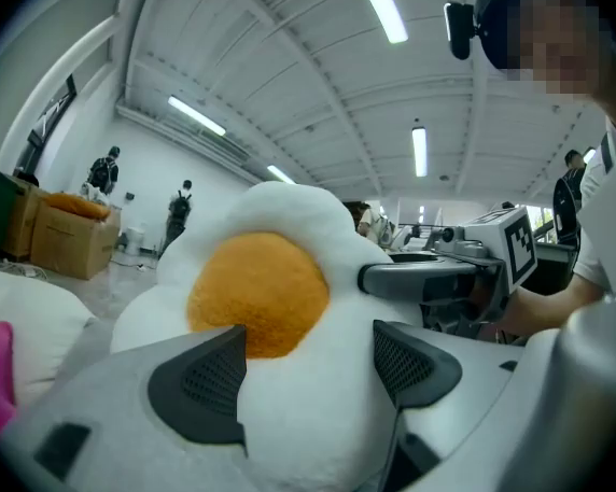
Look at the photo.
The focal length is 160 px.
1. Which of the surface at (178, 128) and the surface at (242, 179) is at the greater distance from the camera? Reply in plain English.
Farther: the surface at (242, 179)
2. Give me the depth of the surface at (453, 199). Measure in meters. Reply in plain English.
Its depth is about 3.07 meters.
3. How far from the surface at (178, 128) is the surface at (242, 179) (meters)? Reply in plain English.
roughly 2.11 meters
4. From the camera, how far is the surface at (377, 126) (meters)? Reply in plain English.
That's 2.20 meters.
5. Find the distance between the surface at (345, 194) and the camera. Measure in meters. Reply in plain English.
It's about 4.63 meters away.
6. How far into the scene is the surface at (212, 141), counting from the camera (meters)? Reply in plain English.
Around 2.84 meters.
